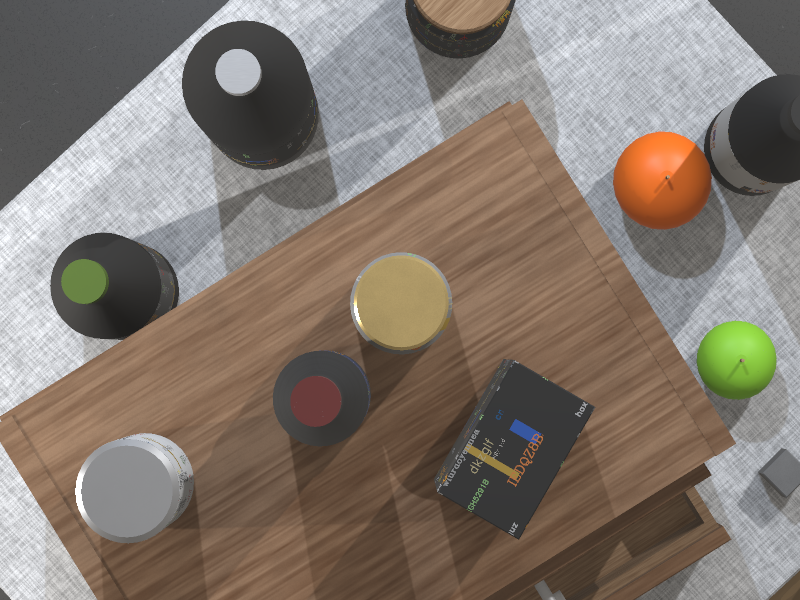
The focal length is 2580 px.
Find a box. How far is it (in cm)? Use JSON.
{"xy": [512, 447], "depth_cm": 158.5}
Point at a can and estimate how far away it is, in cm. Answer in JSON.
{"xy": [134, 487], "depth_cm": 163.2}
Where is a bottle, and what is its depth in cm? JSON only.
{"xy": [251, 94], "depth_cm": 173.9}
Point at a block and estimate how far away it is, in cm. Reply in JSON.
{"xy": [782, 472], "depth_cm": 199.7}
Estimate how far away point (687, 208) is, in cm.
196.9
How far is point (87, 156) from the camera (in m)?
2.029
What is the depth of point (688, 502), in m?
1.986
